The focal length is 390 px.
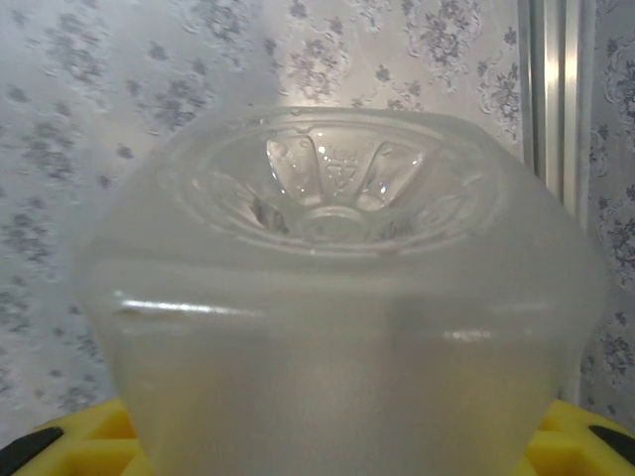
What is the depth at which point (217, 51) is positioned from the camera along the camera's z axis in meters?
0.31

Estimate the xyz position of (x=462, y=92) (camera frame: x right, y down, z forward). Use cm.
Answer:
(13.0, -13.2, 34.8)

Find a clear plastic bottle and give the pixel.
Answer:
(336, 297)

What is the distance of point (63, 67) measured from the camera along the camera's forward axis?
0.987 feet

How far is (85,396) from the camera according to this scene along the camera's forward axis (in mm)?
429

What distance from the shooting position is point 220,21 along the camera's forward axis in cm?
30.2

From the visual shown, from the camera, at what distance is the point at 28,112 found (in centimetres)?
31.0

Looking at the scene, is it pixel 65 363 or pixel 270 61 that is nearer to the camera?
pixel 270 61

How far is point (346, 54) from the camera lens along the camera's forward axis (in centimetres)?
32.3

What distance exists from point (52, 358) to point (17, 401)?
7.3cm

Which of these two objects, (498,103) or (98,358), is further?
(98,358)

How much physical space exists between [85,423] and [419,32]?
35.2 centimetres

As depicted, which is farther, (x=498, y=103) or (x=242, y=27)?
(x=498, y=103)

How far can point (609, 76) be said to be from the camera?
294 mm

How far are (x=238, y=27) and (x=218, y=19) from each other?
16 millimetres

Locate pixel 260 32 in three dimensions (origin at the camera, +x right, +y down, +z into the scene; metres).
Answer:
(-0.047, -0.166, 0.309)

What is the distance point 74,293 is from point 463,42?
43.0cm

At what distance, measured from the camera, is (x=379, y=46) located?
324 millimetres
